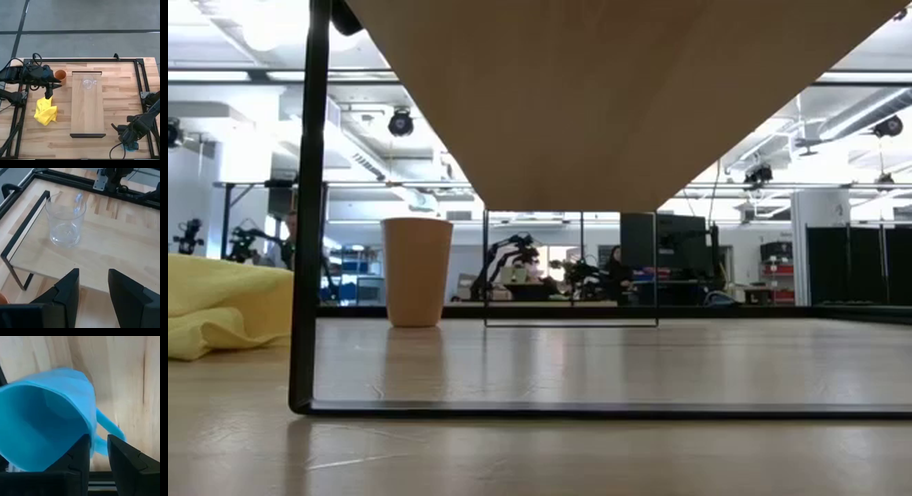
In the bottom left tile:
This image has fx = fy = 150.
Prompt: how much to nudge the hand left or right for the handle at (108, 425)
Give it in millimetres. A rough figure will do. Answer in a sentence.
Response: Laterally, the handle at (108, 425) lies away from the gripper tips by 12 millimetres right.

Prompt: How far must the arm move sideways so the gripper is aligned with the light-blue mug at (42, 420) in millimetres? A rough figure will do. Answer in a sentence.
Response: Laterally, the light-blue mug at (42, 420) lies away from the gripper tips by 64 millimetres left.

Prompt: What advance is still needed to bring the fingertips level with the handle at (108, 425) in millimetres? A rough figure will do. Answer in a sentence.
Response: Depth-wise, along the approach, the handle at (108, 425) lies in front of the fingers by 53 millimetres.

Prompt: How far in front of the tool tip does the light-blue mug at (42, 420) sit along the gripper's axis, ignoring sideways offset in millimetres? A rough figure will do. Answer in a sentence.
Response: Only counting the approach direction, the light-blue mug at (42, 420) is forward of the fingertip plane by 60 millimetres.

